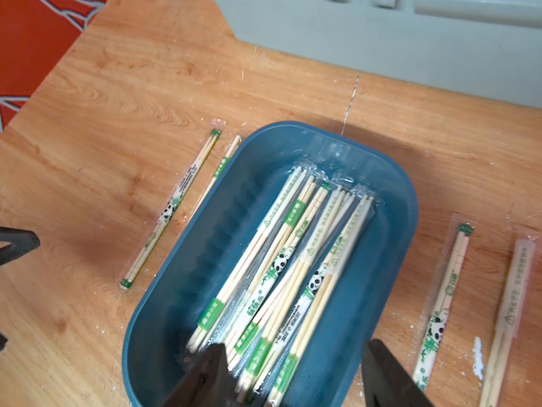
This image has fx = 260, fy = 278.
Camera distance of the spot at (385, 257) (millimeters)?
224
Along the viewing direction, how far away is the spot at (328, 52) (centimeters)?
31.2
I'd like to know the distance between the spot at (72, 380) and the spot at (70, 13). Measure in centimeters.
63.6
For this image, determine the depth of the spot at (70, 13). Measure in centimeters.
57.8
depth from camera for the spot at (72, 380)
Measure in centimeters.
29.6
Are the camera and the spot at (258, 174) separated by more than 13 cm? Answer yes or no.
yes
